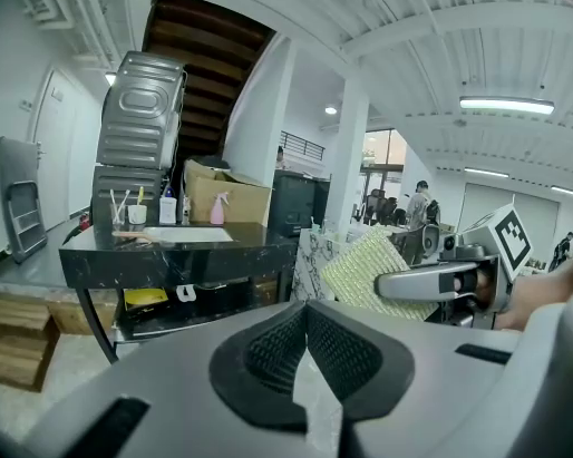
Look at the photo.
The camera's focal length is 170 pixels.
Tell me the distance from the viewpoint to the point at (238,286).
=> Around 125 centimetres.
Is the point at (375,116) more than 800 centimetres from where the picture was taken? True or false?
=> false
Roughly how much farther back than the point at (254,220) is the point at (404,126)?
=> The point at (404,126) is 133 centimetres farther back.
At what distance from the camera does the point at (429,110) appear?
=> 189 centimetres or so.
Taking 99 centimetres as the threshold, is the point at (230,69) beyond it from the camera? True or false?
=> true
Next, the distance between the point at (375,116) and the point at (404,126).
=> About 170 centimetres, straight-line.
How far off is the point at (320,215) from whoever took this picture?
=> The depth is 210 centimetres.
